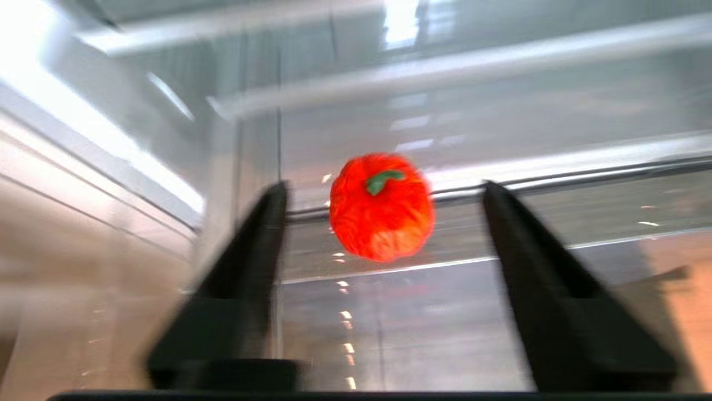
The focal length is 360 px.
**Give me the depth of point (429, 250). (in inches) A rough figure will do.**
Around 13 in

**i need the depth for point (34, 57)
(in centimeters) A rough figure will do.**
Around 18 cm

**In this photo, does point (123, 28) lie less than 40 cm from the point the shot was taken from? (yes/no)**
Yes

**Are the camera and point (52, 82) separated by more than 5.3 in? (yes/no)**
Yes

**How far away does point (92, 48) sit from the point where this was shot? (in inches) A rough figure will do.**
Around 8 in

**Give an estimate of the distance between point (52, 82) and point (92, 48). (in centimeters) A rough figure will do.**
Around 3 cm

